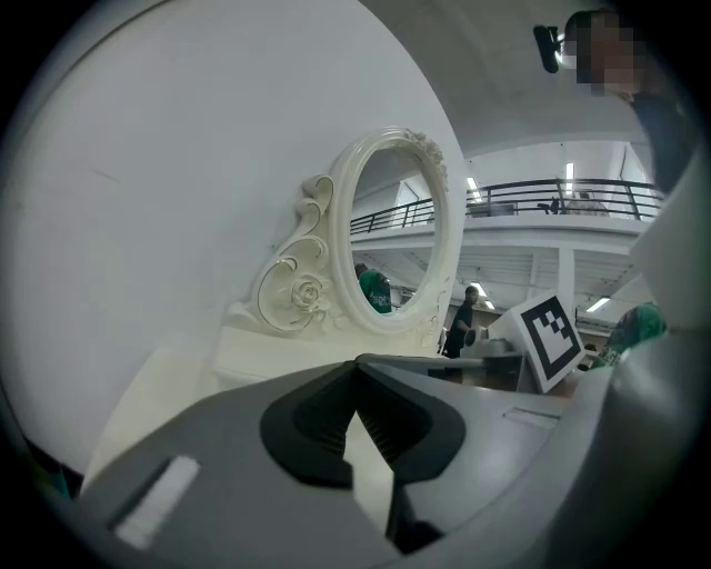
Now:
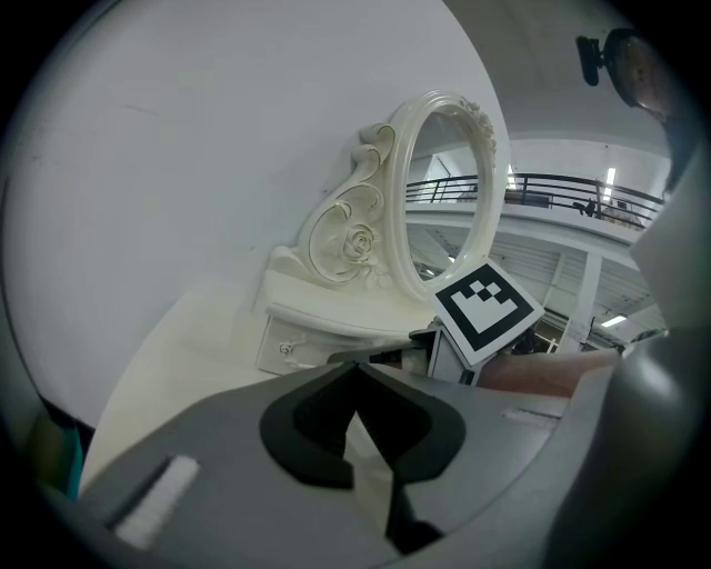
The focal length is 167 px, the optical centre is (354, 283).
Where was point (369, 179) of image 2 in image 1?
[311, 231]
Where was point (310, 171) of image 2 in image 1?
[257, 230]
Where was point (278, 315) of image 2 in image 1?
[221, 375]
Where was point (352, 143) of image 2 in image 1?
[296, 197]
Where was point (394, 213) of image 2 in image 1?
[340, 260]
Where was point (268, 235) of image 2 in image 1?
[223, 293]
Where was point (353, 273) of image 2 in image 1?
[306, 321]
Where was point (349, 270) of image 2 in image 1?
[302, 318]
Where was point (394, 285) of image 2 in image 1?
[353, 324]
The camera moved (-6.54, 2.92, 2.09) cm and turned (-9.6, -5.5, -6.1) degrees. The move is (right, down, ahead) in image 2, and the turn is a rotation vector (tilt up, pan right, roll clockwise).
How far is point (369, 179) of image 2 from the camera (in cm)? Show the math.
In image 1: (311, 231)
Lens distortion: too large to triangulate
Depth: about 26.9 cm
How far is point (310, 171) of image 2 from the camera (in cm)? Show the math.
In image 1: (257, 230)
Lens distortion: too large to triangulate
Depth: about 25.3 cm
